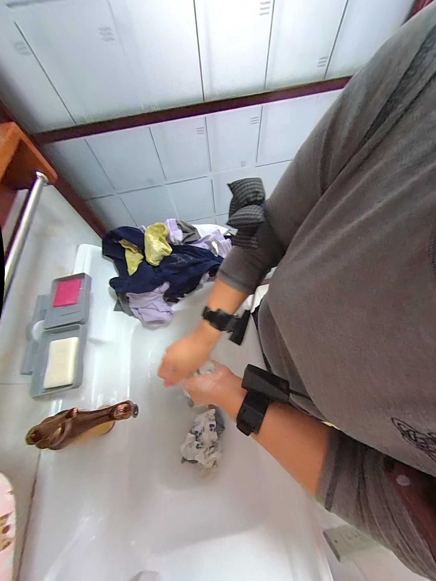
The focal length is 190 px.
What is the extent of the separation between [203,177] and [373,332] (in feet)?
2.28

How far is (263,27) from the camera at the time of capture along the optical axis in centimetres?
47.0

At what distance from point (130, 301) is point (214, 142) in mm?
550

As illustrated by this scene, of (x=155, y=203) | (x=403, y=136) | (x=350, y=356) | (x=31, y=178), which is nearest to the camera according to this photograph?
(x=403, y=136)

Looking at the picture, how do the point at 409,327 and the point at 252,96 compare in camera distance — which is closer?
the point at 409,327

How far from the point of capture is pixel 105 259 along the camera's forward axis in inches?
26.17

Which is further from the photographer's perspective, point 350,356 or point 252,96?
point 252,96

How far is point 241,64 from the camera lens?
59.0 cm

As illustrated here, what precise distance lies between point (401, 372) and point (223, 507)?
1.743 ft

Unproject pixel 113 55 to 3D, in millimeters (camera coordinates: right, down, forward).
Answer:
(-238, -538, 436)

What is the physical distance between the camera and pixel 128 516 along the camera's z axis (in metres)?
0.41

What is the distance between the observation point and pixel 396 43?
0.438 feet

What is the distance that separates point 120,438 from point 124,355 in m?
0.20

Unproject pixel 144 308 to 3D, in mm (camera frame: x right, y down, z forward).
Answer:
(-219, 54, 567)

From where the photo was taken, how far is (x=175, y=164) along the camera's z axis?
0.62 metres

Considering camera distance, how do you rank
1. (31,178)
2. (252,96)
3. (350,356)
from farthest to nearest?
(252,96) → (31,178) → (350,356)

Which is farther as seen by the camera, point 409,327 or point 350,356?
point 350,356

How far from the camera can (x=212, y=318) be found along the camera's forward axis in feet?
1.20

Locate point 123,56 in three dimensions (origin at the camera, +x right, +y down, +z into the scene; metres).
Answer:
(-0.215, -0.532, 0.433)

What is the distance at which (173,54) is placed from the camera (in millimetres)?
449

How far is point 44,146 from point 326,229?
0.71 m

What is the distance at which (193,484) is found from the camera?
473 mm

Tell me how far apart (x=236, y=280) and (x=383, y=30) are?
74.4 cm
